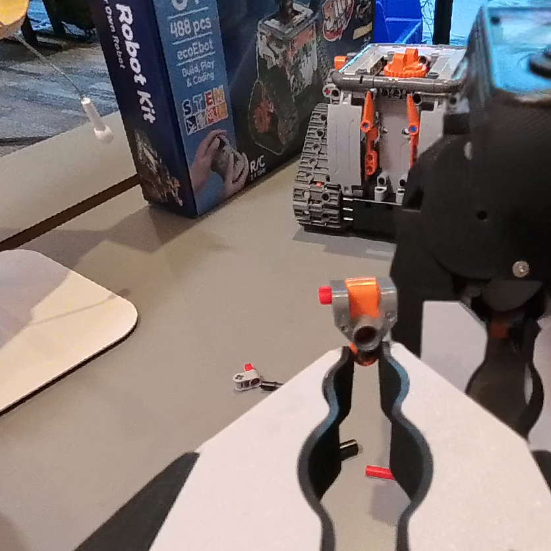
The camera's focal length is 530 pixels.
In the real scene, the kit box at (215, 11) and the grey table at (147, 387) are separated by 29.2 centimetres, point to point.
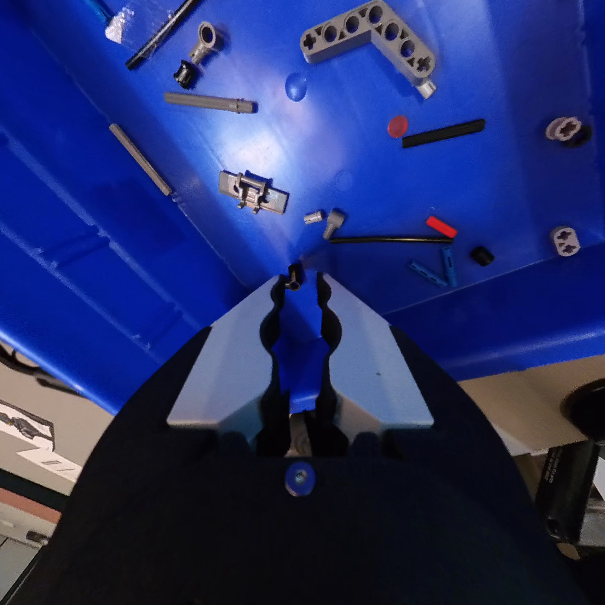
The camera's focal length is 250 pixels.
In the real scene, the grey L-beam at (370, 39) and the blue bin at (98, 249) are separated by 14.0 centimetres, point to point.
